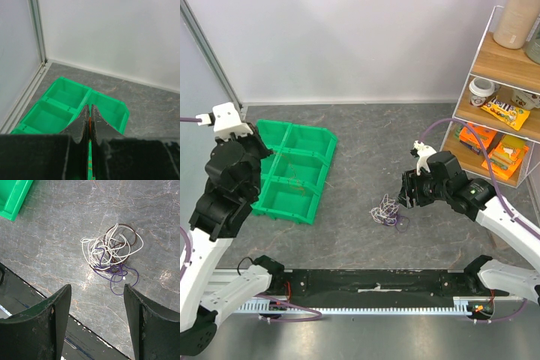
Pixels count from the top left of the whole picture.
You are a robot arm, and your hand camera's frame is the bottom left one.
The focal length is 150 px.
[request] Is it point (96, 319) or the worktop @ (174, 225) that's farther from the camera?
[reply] point (96, 319)
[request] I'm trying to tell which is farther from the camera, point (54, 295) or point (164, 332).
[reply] point (54, 295)
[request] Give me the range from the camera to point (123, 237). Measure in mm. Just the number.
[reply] 286
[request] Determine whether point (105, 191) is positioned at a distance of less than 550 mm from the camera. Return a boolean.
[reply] True
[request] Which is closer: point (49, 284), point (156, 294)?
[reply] point (156, 294)
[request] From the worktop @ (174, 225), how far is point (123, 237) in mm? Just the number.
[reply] 93
